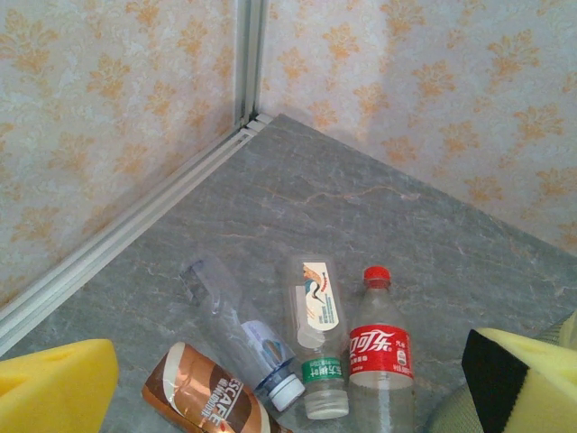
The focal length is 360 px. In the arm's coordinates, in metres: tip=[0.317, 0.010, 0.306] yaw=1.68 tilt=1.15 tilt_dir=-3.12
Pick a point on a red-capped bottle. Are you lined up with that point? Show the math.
Red-capped bottle: pixel (379, 346)
Going straight down, the gripper lands: below the image
Gap right in the image: about 0.127 m
Gap up in the image: about 0.089 m
Image right, in the arm's axes = (cos(yaw), sin(yaw)) = (cos(1.68), sin(1.68)) = (-0.109, 0.994)
Image up, in the arm's axes = (-sin(yaw), cos(yaw)) = (-0.994, -0.109)
Move = gap right * image right + gap up * image up = 0.127 * (-0.109, 0.994) + 0.089 * (-0.994, -0.109) = (-0.102, 0.117) m
New position = tip + move = (0.317, 0.010) + (-0.102, 0.117) = (0.215, 0.127) m
Length of the move = sqrt((-0.102)^2 + 0.117^2) = 0.155 m
Lined up (within 0.02 m)? 0.155 >= 0.02, so no
